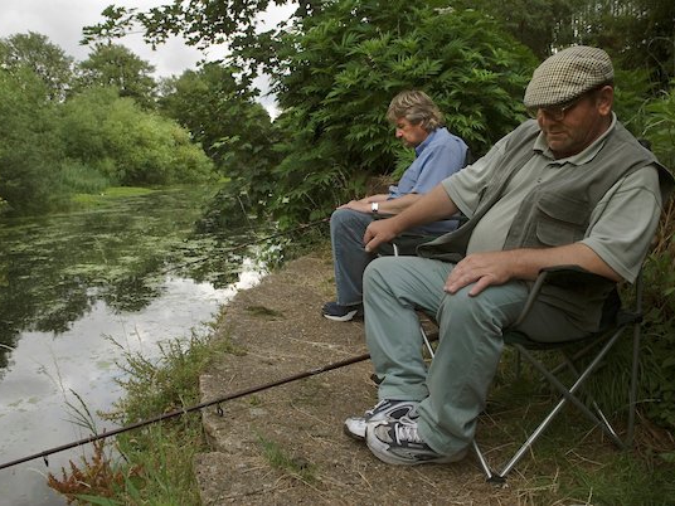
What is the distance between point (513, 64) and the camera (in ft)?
16.0

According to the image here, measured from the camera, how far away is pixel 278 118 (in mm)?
6326

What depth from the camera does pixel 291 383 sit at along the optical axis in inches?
108

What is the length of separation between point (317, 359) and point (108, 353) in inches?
89.1

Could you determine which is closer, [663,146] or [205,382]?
[663,146]

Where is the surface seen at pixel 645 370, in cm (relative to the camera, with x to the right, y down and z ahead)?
(105, 40, 210)

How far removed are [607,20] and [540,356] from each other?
23.8 ft

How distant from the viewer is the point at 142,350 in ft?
14.8

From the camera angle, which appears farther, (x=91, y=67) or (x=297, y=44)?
(x=91, y=67)

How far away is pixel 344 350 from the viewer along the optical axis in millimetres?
3240

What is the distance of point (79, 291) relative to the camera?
6.55m

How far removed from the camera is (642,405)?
2.11 meters

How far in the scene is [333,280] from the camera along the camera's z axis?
183 inches

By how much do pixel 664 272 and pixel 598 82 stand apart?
32.0 inches

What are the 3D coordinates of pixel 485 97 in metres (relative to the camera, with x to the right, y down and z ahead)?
(1.12, -1.18, 4.65)

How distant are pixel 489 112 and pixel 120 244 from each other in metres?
6.43

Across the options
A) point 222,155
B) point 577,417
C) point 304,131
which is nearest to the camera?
point 577,417

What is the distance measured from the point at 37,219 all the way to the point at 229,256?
27.0 feet

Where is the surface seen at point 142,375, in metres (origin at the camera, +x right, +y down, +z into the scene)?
(-1.15, 0.73, 3.59)

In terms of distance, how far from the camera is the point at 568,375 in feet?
7.42

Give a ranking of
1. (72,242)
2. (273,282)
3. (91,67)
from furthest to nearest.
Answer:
(91,67) > (72,242) > (273,282)

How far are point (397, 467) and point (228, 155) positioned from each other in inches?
210

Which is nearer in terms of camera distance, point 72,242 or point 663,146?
point 663,146
